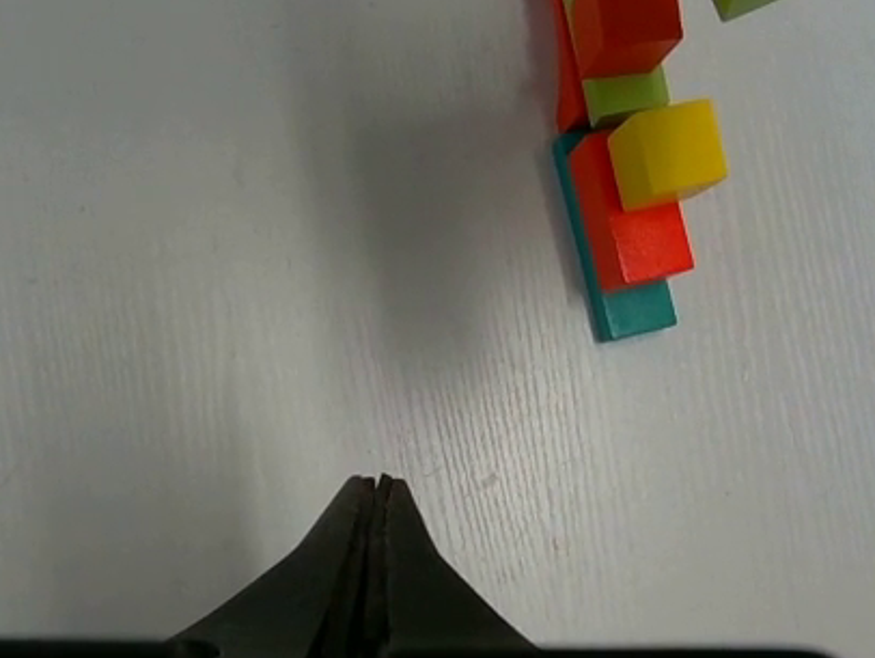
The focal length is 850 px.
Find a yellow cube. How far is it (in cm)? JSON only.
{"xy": [667, 149], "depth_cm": 24.7}
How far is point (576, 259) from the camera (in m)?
0.31
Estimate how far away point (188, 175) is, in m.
0.29
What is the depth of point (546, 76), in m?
0.31
